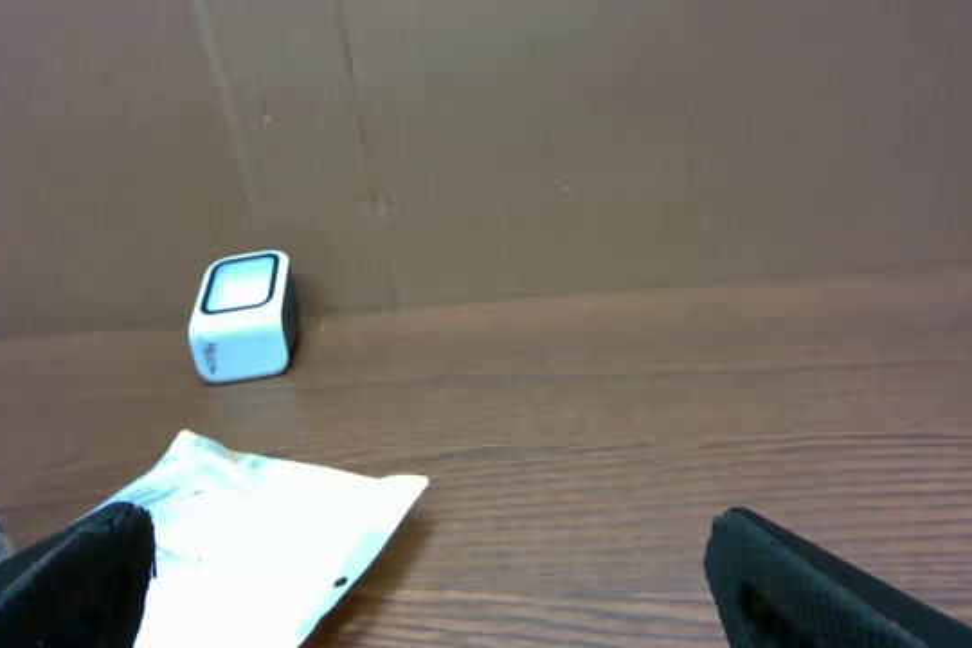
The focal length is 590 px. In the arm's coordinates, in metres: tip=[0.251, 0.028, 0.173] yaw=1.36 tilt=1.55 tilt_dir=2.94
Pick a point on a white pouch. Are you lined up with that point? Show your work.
White pouch: pixel (272, 528)
Spot straight below the gripper: below the picture
Error right in the picture ≈ -0.119 m
Error up in the picture ≈ 0.175 m
Picture right, in the arm's axes = (cos(yaw), sin(yaw)) = (cos(1.36), sin(1.36)) = (0.209, 0.978)
Picture up, in the arm's axes = (-sin(yaw), cos(yaw)) = (-0.978, 0.209)
Move = error right * picture right + error up * picture up = -0.119 * (0.209, 0.978) + 0.175 * (-0.978, 0.209) = (-0.196, -0.080) m
Target = tip + move = (0.251, 0.028) + (-0.196, -0.080) = (0.055, -0.052) m
Distance to move = sqrt((-0.196)^2 + (-0.080)^2) = 0.212 m
Lined up (within 0.02 m)? 0.212 >= 0.02, so no
